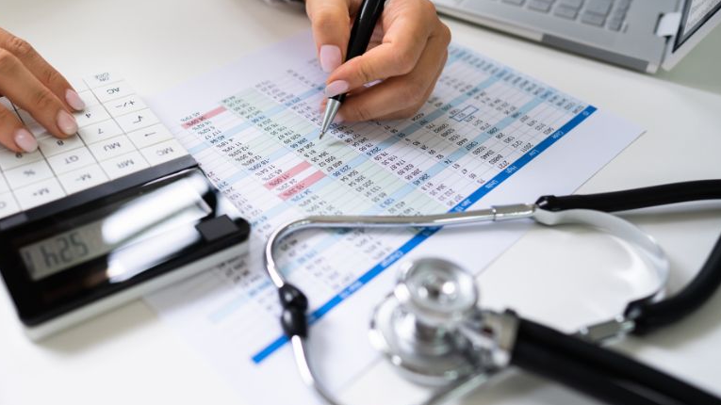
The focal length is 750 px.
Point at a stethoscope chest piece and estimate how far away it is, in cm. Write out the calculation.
Position in the image: (427, 322)
Edge pixels: (423, 384), (432, 257)
Size in the image = √((432 − 423)² + (384 − 257)²) = 127 px
Actual size ≈ 4.8 cm
Depth = focal length × actual size ÷ size in the image = 750 × 4.8 ÷ 127 = 28.3 cm
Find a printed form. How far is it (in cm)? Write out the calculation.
Position in the image: (359, 176)
Edge pixels: (151, 304), (568, 95)
Size in the image = √((568 − 151)² + (304 − 95)²) = 466 px
Actual size ≈ 22.9 cm
Depth = focal length × actual size ÷ size in the image = 750 × 22.9 ÷ 466 = 36.9 cm
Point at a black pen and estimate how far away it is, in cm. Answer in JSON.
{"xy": [373, 3], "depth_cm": 40.1}
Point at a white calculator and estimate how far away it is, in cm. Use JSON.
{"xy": [90, 205], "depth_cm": 32.0}
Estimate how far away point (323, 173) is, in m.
0.362
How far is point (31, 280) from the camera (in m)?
0.289
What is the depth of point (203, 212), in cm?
32.1
